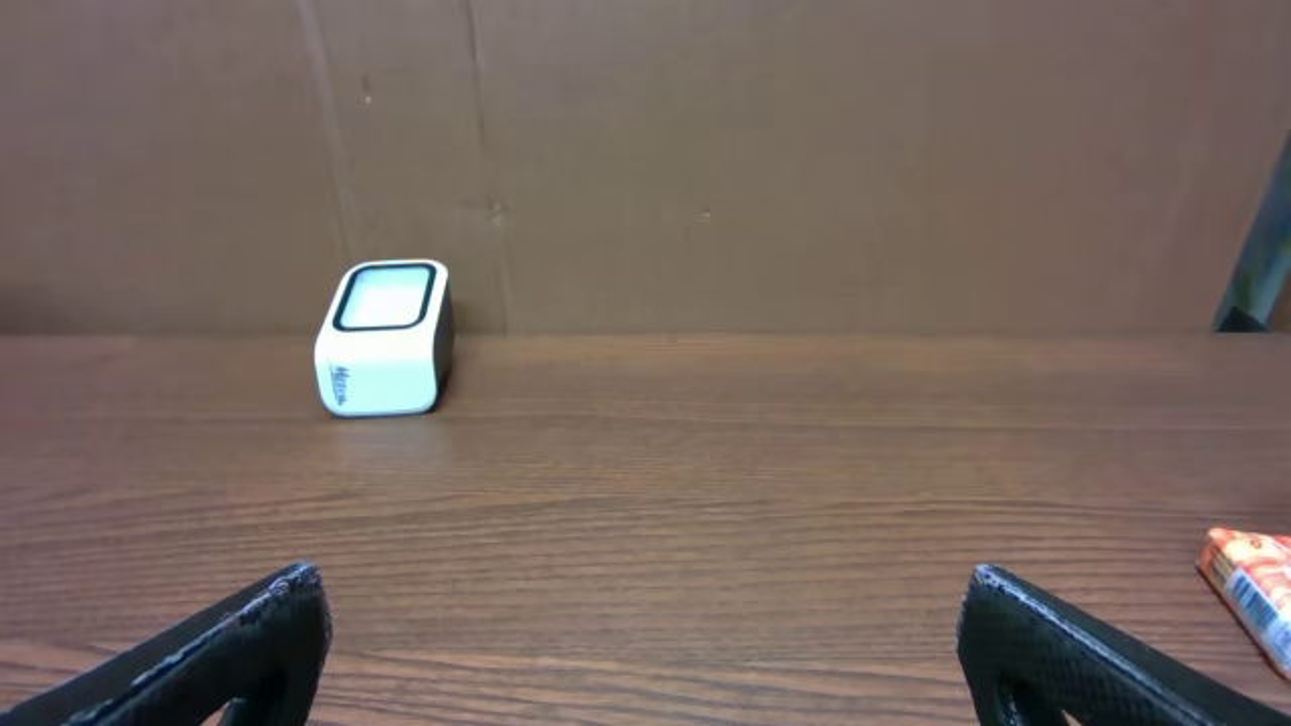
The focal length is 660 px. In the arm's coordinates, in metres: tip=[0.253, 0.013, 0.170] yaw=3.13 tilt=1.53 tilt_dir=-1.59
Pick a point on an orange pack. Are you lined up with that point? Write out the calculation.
Orange pack: at (1243, 563)
Spot straight below the gripper: below the picture
Error right in the picture ≈ 0.286 m
Error up in the picture ≈ 0.166 m
Picture right, in the arm's axes = (cos(yaw), sin(yaw)) = (cos(3.13), sin(3.13)) = (-1.000, 0.012)
Picture up, in the arm's axes = (-sin(yaw), cos(yaw)) = (-0.012, -1.000)
Move = error right × picture right + error up × picture up = 0.286 × (-1.000, 0.012) + 0.166 × (-0.012, -1.000) = (-0.288, -0.163) m
New position = tip + move = (0.253, 0.013) + (-0.288, -0.163) = (-0.035, -0.150) m
Distance to move = √((-0.288)² + (-0.163)²) = 0.331 m
Lined up (within 0.02 m)? 0.331 ≥ 0.02, so no
